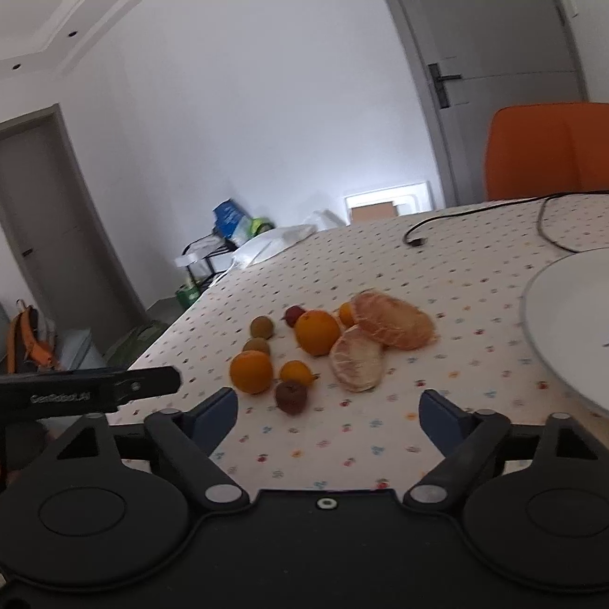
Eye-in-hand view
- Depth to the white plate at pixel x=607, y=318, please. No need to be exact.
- Close to 21 cm.
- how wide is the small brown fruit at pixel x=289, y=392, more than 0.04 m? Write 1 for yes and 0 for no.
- 0
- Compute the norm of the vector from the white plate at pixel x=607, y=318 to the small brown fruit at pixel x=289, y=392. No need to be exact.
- Around 26 cm, point to point.
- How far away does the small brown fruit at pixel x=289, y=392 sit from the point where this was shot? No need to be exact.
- Depth: 25 cm.
